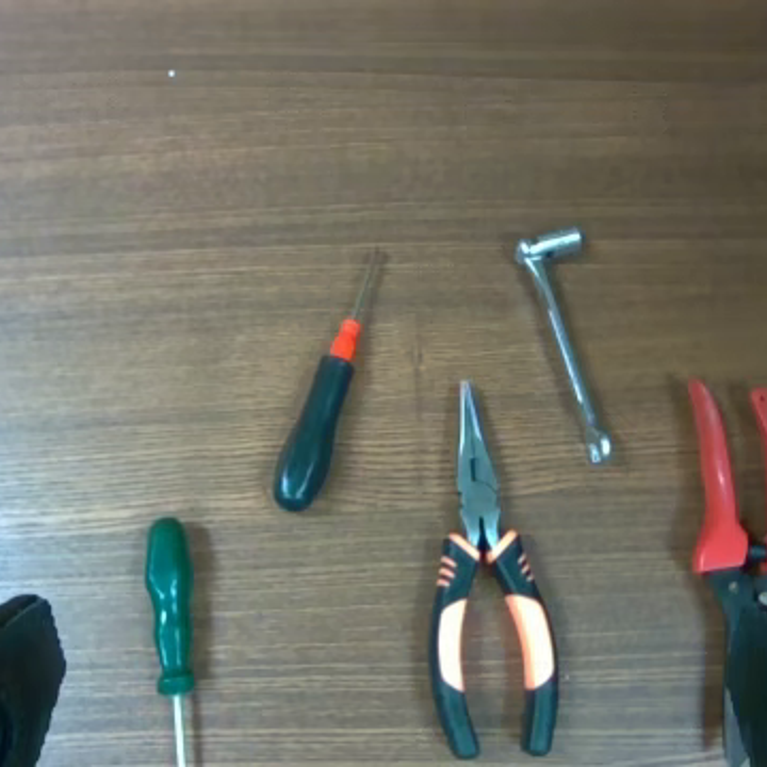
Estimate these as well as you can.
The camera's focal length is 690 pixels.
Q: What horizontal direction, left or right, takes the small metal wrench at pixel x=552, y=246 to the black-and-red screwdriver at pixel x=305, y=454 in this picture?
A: Left
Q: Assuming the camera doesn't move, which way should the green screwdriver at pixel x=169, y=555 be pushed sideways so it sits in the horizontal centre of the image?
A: Right
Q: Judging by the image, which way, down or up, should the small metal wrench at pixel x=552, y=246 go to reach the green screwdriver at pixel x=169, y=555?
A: Down
